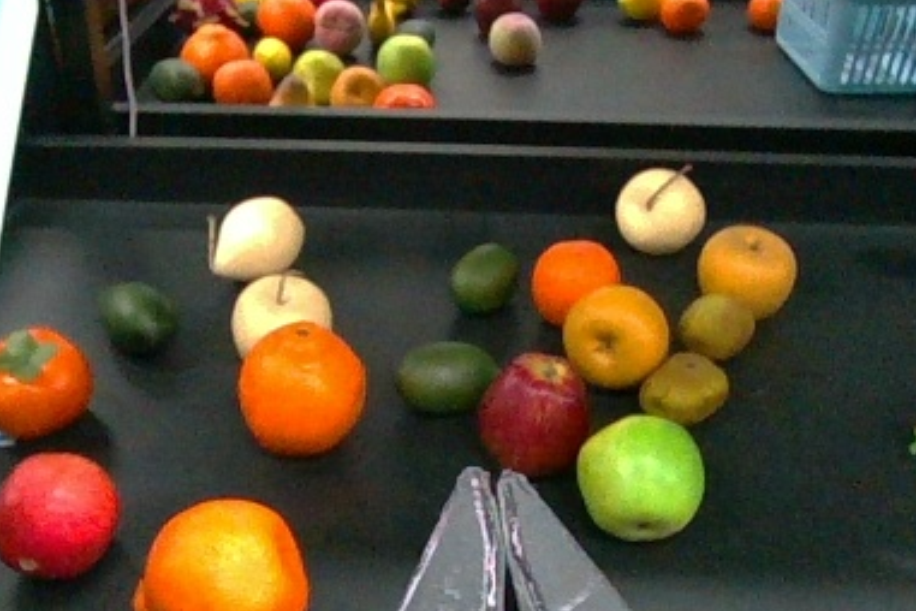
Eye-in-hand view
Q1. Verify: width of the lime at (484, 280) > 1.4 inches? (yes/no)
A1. yes

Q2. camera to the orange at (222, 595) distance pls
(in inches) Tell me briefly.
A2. From the lens, the orange at (222, 595) is about 21.3 inches away.

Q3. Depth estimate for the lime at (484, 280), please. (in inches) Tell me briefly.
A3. From where the picture was taken, the lime at (484, 280) is about 35.0 inches away.

